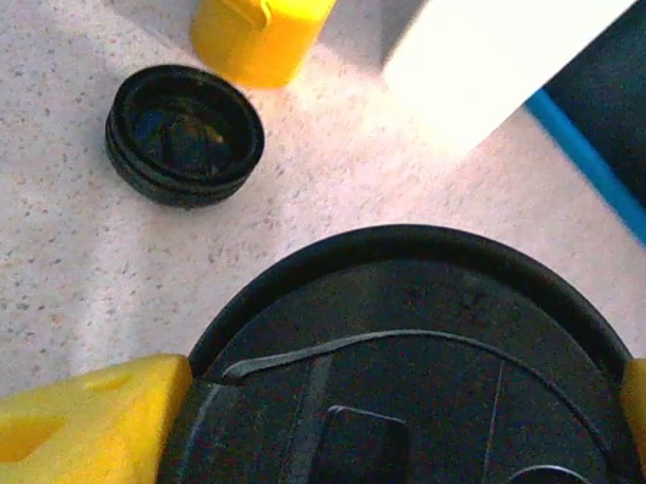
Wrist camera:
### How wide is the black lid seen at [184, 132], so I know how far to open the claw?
87 millimeters or so.

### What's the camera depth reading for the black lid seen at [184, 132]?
Roughly 351 millimeters from the viewpoint.

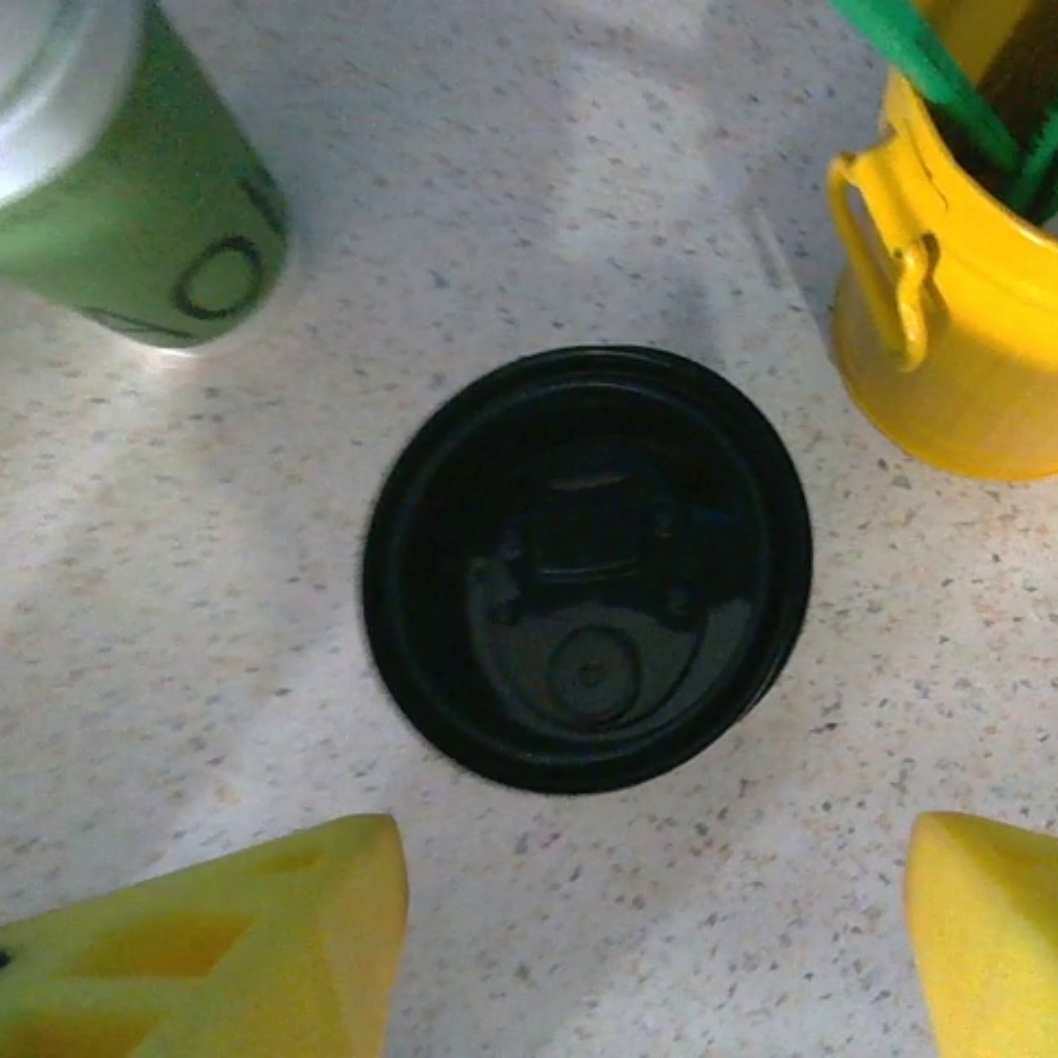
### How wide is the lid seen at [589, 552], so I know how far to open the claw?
92 millimeters or so.

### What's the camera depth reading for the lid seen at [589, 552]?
Roughly 188 millimeters from the viewpoint.

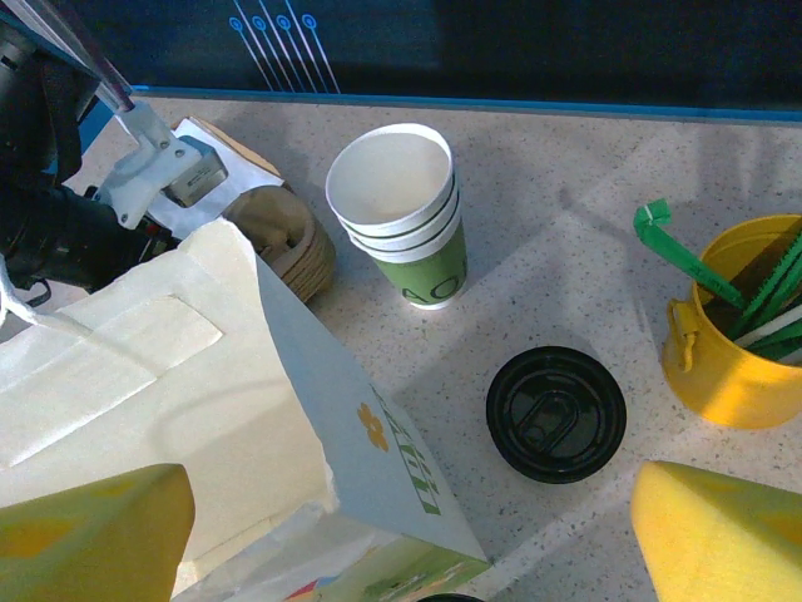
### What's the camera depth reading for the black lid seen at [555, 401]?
Roughly 341 millimeters from the viewpoint.

